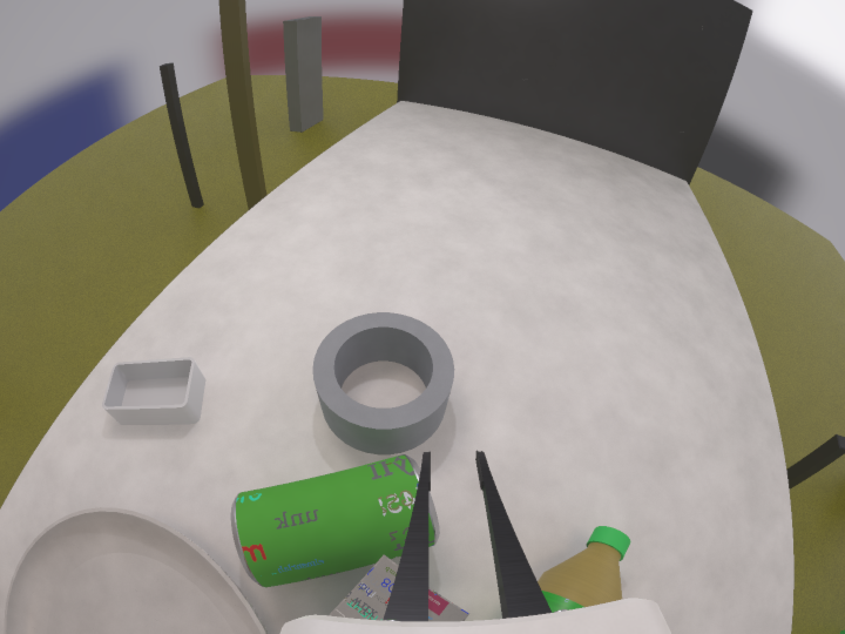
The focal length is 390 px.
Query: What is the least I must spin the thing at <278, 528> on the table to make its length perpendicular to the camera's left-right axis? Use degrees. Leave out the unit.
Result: 65
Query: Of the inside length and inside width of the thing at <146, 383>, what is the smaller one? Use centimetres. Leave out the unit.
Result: 4.6
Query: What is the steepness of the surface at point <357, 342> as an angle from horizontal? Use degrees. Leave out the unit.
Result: 90
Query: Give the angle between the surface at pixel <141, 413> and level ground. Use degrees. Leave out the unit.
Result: 88
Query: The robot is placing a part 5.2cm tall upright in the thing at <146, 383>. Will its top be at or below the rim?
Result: no
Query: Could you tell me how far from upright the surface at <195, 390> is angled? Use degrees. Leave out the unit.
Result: 1
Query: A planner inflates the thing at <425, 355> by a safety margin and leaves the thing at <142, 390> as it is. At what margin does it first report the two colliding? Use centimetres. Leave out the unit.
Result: 11.1
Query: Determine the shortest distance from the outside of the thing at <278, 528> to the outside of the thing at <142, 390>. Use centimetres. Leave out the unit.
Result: 9.7
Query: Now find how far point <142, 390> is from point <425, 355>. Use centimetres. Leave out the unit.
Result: 27.3
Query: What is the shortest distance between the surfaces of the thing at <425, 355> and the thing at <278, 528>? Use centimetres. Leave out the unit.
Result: 1.7
